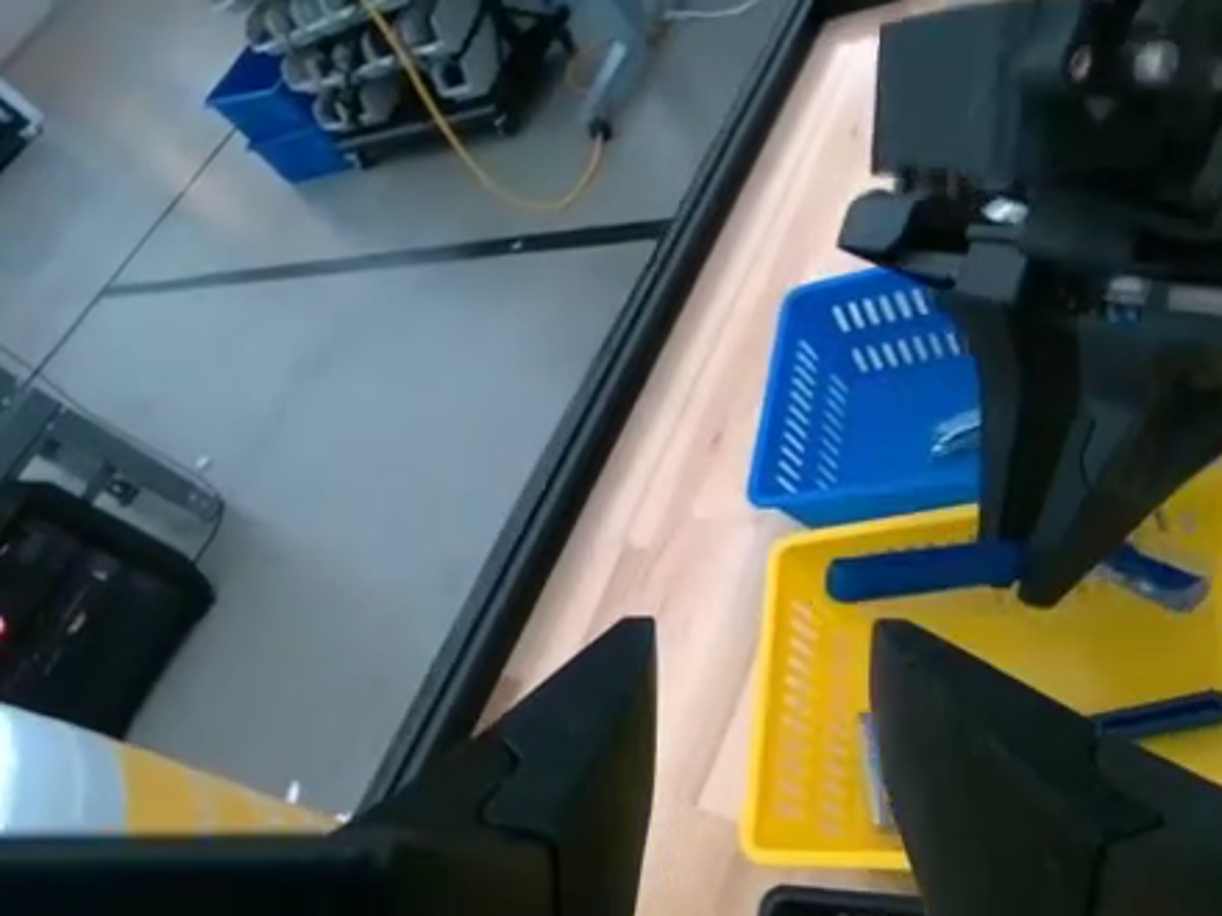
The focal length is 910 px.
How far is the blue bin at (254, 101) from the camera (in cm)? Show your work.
Physical span ≈ 32.9 cm
Edge pixels: (232, 71), (296, 129)
Span in the image = √((296 - 232)² + (129 - 71)²) = 86 px
Distance = focal length · physical span / span in the image = 910 · 32.9 / 86 = 348.1 cm
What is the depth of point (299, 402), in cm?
267.4
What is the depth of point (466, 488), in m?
2.03
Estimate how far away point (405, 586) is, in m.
1.95
